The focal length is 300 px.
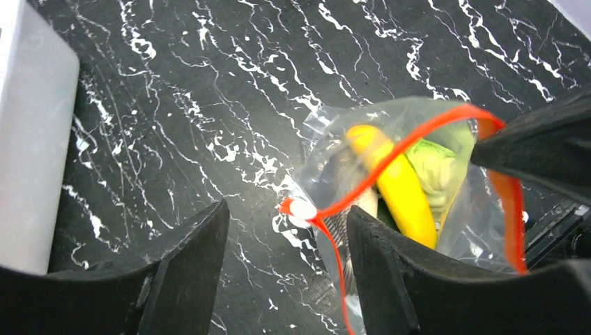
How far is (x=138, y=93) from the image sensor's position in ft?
1.357

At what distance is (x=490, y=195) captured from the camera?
15.62 inches

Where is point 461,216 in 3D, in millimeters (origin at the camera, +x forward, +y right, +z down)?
(392, 225, 60)

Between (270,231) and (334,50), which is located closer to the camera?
(270,231)

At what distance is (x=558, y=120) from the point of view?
0.115 metres

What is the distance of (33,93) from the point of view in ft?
1.037

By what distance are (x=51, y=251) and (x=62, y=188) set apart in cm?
8.0

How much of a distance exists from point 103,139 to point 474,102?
51.3 cm

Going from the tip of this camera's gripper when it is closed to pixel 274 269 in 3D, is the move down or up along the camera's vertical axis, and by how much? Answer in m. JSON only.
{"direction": "down", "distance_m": 0.105}

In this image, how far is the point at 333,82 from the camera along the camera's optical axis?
1.387 ft

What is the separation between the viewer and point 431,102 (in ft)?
1.373

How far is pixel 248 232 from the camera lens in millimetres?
382

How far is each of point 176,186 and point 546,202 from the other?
490 mm

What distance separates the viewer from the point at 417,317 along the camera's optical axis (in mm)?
67

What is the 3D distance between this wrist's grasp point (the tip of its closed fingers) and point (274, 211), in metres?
0.242

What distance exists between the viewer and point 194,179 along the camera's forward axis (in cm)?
39.3

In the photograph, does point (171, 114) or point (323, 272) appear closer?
point (323, 272)

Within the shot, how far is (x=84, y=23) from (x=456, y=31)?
0.546 metres

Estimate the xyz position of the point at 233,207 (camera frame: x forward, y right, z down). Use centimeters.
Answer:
(38.7, -7.3, 4.8)

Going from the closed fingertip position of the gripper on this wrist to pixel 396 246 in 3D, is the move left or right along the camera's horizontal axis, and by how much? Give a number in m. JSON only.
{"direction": "right", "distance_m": 0.033}

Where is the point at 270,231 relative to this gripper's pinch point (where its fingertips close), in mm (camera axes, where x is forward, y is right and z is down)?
(234, -23, 59)

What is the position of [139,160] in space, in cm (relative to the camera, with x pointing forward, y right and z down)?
(39.6, -19.9, -1.3)

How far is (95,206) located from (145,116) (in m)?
0.133

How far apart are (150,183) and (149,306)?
0.354 metres
